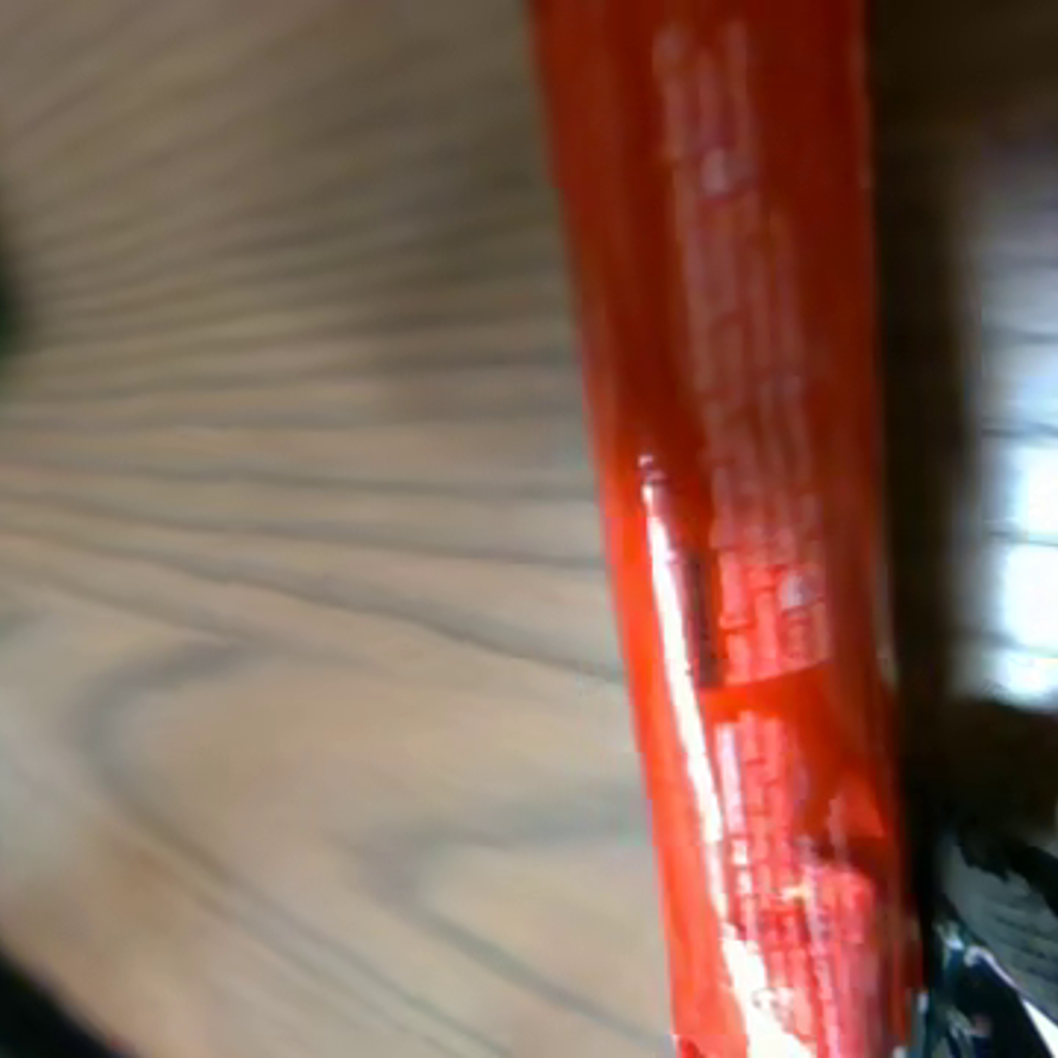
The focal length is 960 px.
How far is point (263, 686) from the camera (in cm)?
16.5
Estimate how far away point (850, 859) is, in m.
0.082
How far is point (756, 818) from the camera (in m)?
0.081
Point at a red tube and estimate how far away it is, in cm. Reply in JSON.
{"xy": [706, 98], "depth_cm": 6.6}
